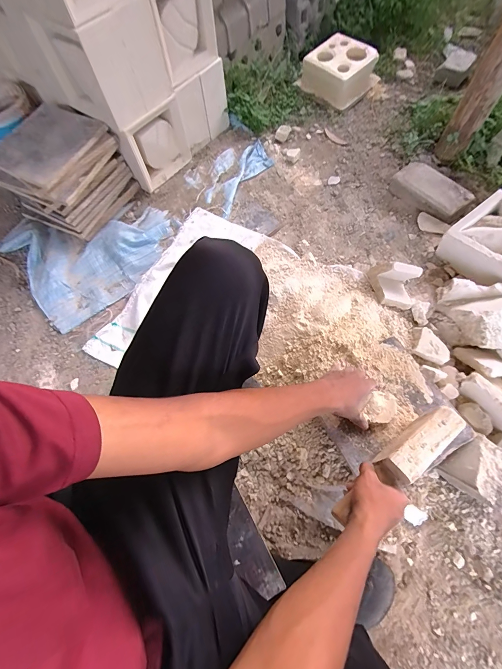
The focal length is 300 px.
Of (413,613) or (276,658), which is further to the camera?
(413,613)

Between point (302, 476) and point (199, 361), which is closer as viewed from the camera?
point (199, 361)

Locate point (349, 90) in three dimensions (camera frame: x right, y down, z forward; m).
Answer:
(0.380, -0.947, 1.160)

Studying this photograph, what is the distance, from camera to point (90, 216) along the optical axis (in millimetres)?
871

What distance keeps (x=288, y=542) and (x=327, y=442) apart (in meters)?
0.208

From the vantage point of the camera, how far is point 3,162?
749 mm

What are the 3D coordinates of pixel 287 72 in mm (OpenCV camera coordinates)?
(151, -1079, 1234)

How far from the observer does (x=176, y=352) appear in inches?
12.83

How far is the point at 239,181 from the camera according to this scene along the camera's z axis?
1009mm

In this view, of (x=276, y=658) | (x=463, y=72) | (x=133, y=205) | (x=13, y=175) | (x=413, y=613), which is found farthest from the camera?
(x=463, y=72)

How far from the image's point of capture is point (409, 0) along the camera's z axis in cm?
132.3

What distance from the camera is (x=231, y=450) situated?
330mm

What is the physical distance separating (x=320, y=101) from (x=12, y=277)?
1.267 meters

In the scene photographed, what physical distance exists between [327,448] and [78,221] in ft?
2.911

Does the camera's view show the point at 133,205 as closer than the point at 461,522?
No

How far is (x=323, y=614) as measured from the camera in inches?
11.68

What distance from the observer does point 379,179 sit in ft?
3.205

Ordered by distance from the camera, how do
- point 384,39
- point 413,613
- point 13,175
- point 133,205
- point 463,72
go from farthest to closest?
point 384,39 → point 463,72 → point 133,205 → point 13,175 → point 413,613

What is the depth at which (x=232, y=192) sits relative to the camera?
977mm

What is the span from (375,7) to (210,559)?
6.462 ft

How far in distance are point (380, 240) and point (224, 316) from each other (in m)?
0.723

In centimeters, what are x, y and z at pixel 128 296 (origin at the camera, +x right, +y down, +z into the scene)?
(-34.4, -10.8, 83.8)

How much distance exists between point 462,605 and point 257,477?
0.414 meters
